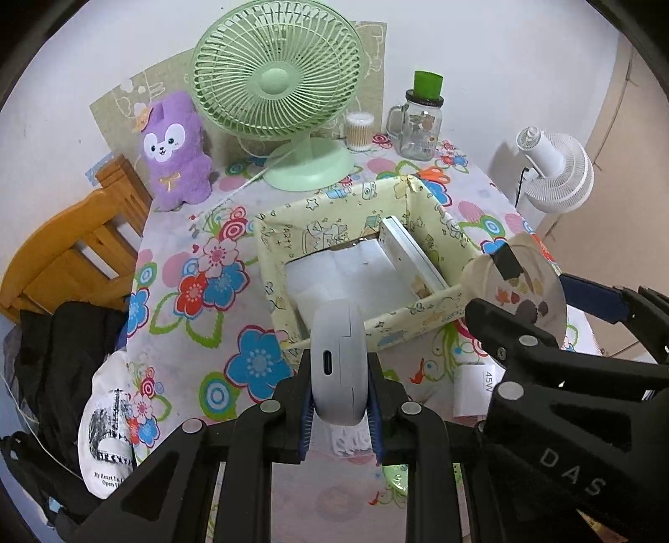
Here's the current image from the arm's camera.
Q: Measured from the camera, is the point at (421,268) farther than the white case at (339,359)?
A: yes
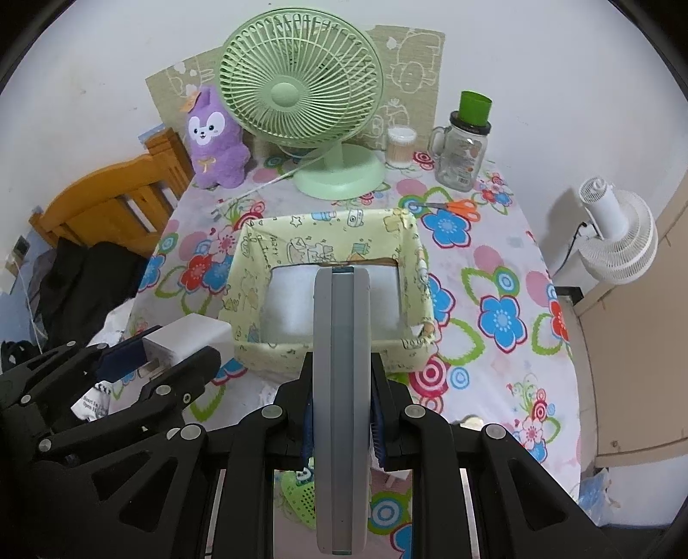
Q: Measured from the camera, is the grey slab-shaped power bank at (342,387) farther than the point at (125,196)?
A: no
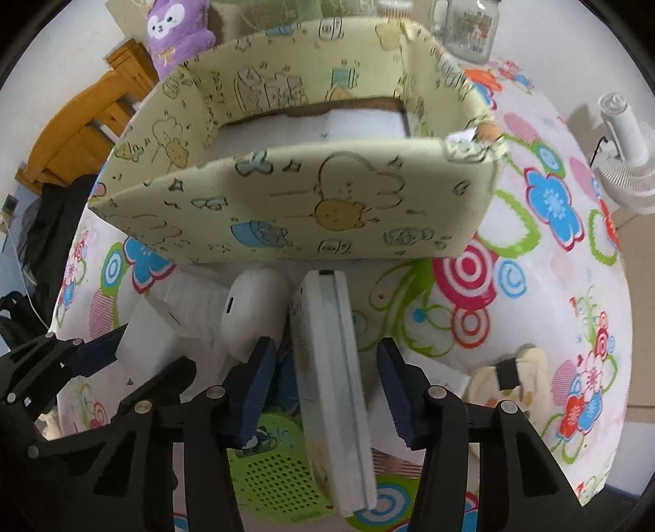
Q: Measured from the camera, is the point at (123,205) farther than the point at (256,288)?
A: no
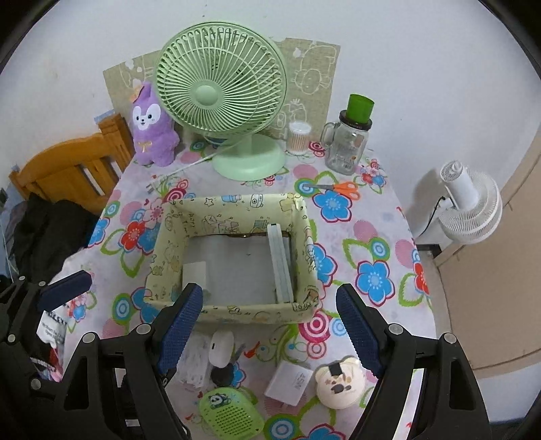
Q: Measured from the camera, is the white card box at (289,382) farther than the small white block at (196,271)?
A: no
